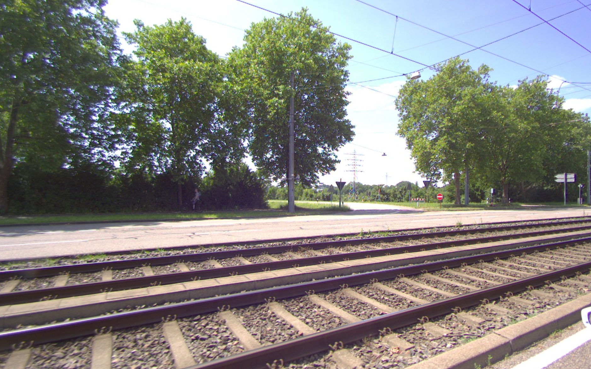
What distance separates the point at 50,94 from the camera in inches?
661

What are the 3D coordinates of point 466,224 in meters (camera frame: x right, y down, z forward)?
(7.37, 1.66, 13.45)

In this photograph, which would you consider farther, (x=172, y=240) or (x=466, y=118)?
(x=466, y=118)

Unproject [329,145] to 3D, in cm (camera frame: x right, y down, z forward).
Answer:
(358, -387, 3255)

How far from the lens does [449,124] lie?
3460 cm

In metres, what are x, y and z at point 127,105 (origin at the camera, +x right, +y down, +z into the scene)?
(-13.10, -5.90, 24.31)

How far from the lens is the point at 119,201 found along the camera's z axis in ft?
79.0

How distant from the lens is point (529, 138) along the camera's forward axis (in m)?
40.4

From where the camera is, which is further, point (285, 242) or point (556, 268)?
point (285, 242)

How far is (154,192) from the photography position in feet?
84.9

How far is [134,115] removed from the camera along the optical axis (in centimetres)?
2469

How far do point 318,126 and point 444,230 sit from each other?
19.1 metres

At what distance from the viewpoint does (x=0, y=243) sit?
8439 mm

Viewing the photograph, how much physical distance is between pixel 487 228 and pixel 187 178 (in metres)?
23.1

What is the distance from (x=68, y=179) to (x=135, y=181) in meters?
4.51

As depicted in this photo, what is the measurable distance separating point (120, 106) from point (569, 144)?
223 feet

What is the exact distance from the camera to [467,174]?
4508 centimetres

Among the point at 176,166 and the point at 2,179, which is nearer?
the point at 2,179

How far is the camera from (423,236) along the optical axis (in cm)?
1067

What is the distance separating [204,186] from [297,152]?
31.1ft

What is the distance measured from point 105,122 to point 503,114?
4453 centimetres

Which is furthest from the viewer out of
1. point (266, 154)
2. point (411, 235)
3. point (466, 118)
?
point (466, 118)

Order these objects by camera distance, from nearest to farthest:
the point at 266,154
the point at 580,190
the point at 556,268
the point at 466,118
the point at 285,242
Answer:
the point at 556,268
the point at 285,242
the point at 266,154
the point at 466,118
the point at 580,190
